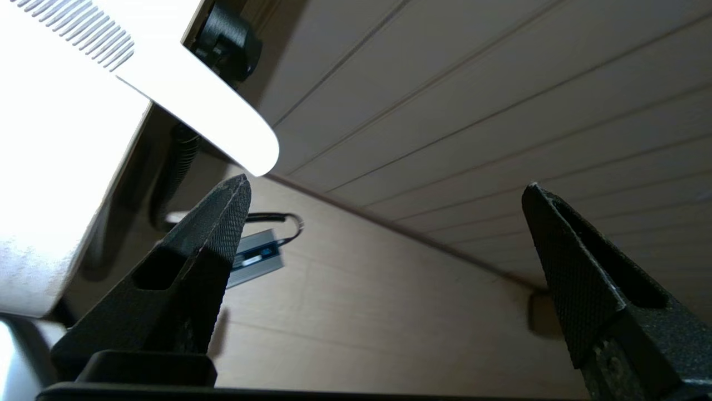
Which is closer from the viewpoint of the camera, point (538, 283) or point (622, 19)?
point (622, 19)

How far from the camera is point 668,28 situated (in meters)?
0.41

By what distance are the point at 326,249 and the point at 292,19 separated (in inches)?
26.14

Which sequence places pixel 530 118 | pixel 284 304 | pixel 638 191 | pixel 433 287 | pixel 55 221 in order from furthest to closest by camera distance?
1. pixel 433 287
2. pixel 284 304
3. pixel 638 191
4. pixel 530 118
5. pixel 55 221

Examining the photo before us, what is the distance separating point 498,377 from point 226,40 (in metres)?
1.43

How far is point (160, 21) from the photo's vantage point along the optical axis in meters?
0.14

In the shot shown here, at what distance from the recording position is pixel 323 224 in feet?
3.43

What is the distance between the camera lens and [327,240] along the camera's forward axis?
1040mm

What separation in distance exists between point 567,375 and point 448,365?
0.69 metres

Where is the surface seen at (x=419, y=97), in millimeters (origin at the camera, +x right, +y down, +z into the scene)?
(102, -165, 590)

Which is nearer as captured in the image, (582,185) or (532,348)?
(582,185)

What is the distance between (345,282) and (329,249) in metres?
0.10

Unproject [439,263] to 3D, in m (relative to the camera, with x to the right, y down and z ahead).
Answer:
(0.285, 0.225, 1.243)

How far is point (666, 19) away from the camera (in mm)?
399

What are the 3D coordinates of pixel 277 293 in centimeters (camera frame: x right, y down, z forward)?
(-20.6, 24.7, 92.9)

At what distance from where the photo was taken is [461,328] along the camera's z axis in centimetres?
123.2

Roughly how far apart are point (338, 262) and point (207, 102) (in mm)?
922

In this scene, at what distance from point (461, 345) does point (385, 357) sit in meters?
0.32

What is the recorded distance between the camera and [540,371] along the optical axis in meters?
1.40

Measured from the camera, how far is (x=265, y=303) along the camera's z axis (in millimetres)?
908

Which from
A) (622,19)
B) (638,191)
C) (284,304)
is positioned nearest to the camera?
(622,19)

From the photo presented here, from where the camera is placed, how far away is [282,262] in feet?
3.01

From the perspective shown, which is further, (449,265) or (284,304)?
(449,265)
